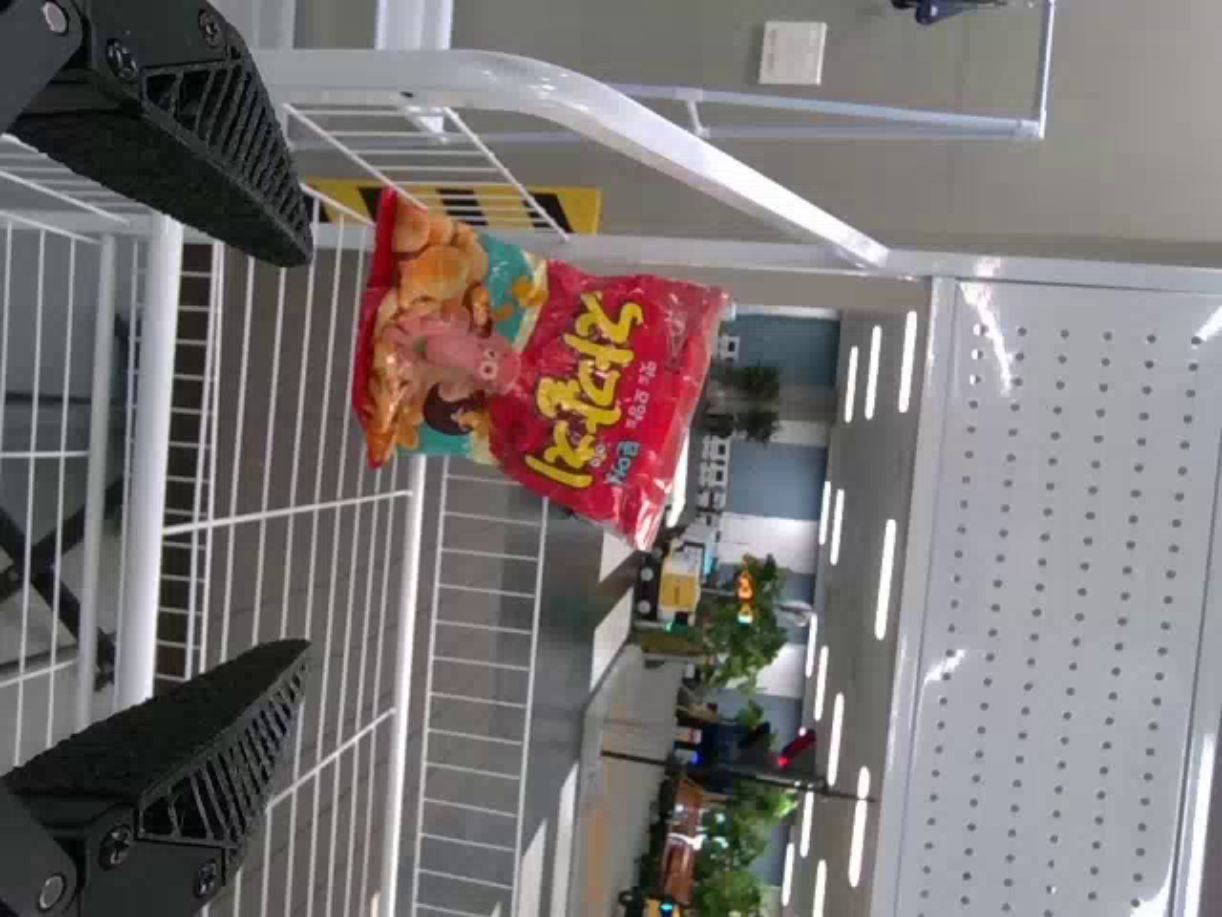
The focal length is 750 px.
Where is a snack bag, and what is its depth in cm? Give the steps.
Location: (527, 363)
Edge pixels: (362, 323), (689, 422)
Size in pixels = sqrt((689 - 362)**2 + (422 - 323)**2) = 342 px
Actual size ~ 21.1 cm
Distance = focal length * actual size / size in pixels = 750 * 21.1 / 342 = 46.3 cm
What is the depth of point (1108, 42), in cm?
135.3
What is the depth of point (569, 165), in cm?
156.3
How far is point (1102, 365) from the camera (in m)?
0.47
